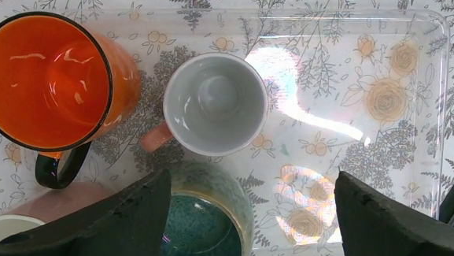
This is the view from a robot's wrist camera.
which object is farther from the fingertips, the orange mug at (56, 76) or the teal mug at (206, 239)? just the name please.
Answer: the orange mug
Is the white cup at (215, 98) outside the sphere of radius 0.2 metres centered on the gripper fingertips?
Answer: no
